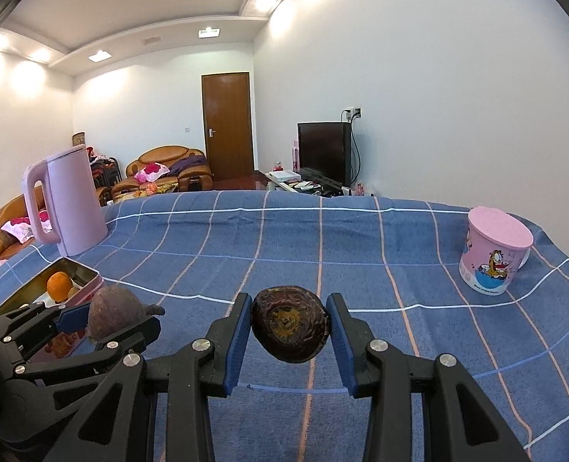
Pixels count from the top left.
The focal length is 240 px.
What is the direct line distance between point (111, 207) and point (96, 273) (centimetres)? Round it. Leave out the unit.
34
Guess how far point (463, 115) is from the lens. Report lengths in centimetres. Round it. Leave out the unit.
74
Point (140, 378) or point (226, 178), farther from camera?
point (226, 178)
